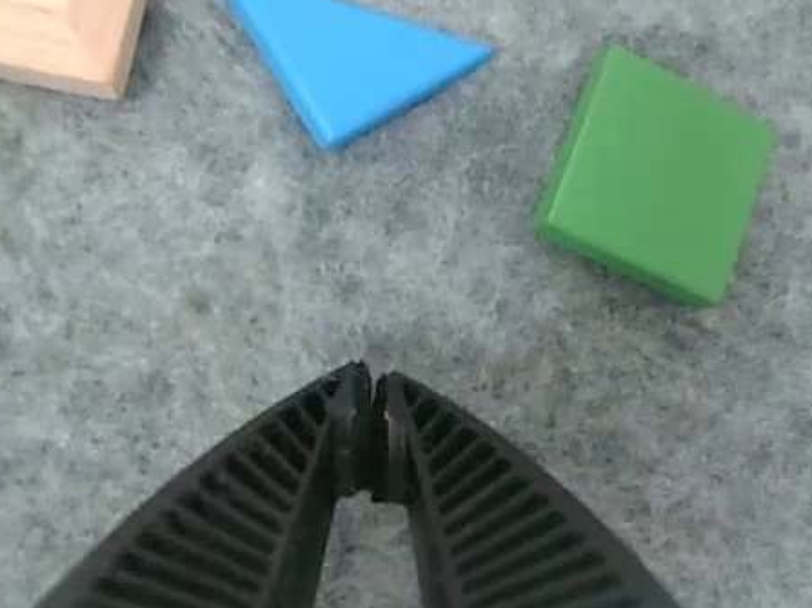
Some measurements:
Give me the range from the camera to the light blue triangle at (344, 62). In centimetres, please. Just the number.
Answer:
13.5
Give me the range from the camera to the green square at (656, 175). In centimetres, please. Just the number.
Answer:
14.3
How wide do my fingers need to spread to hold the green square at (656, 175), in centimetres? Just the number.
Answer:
3.6
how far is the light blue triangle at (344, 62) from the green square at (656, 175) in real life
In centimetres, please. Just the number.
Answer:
5.7
